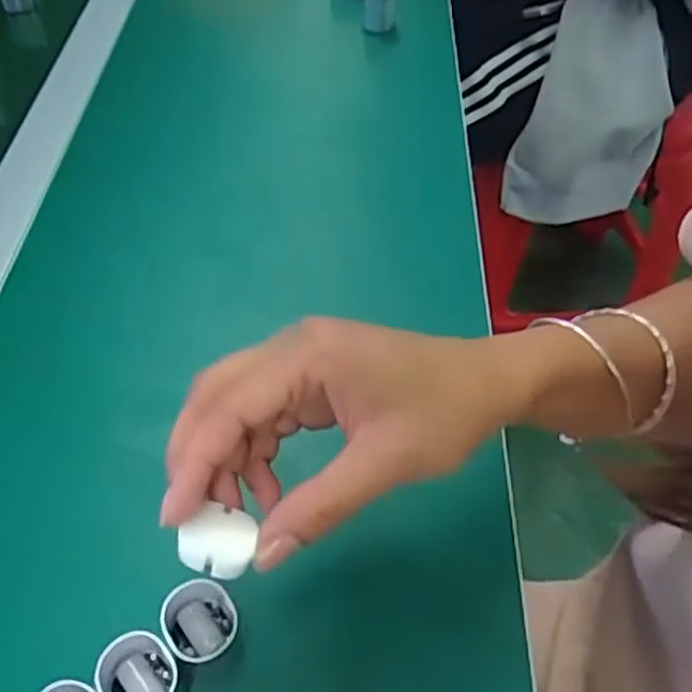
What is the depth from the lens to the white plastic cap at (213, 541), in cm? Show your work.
Edge pixels: (177, 541), (257, 541)
Physical span across the line of sight ≈ 2.7 cm
Apparent span = 257 - 177 = 80 px
Focal length ≈ 720 px
Distance from the camera = focal length * physical span / apparent span = 720 * 2.7 / 80 = 24.3 cm
